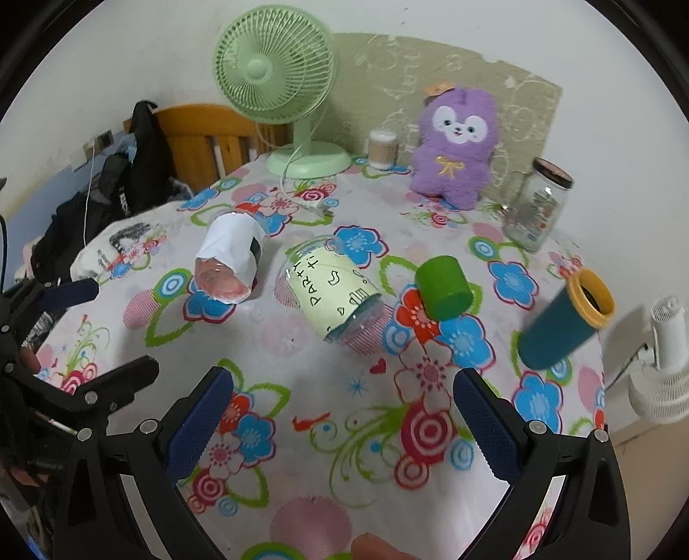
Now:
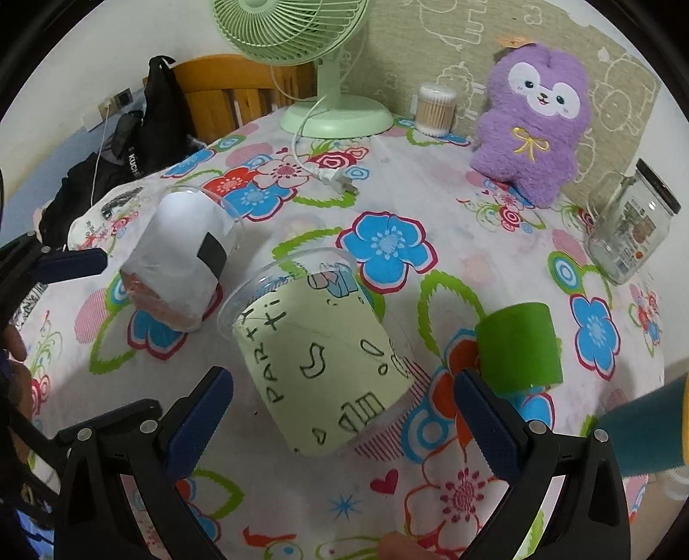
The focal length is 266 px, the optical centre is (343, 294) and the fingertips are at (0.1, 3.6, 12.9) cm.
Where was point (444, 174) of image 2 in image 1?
[390, 197]
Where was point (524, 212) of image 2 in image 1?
[450, 214]
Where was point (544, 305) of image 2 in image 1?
[452, 257]
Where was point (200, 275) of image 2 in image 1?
[252, 261]
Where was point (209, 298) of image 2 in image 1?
[253, 279]
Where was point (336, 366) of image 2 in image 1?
[344, 279]
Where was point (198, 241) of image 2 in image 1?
[249, 241]
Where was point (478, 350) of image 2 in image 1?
[420, 294]
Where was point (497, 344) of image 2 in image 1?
[426, 280]
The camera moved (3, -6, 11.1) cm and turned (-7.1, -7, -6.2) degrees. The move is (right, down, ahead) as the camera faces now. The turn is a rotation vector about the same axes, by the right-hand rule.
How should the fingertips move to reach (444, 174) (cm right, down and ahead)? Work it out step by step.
Match in image 1: (390, 197)
Lens distortion: too large to triangulate
Depth by eye ≈ 26.3 cm
Right of the camera ≈ 11.5 cm
Down from the camera ≈ -13.5 cm
From the fingertips = (right, down, depth) − fingertips = (11.5, -13.5, 26.3) − (0.1, 3.6, 12.9) = (11.4, -17.1, 13.4) cm
Would closing now pinch that exact spot? no
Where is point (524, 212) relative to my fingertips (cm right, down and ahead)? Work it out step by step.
Match in image 1: (450, 214)
Lens distortion: too large to triangulate
Depth by eye ≈ 23.6 cm
Right of the camera ≈ 20.3 cm
Down from the camera ≈ -9.1 cm
From the fingertips = (right, down, depth) − fingertips = (20.3, -9.1, 23.6) − (0.1, 3.6, 12.9) = (20.2, -12.7, 10.7) cm
Would closing now pinch that exact spot? no
